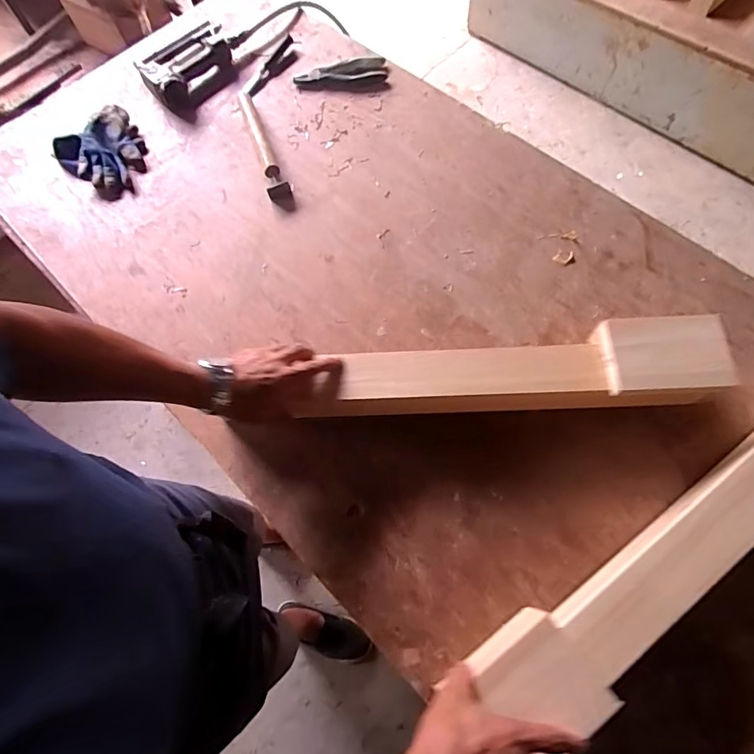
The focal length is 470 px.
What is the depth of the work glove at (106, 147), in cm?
96.9
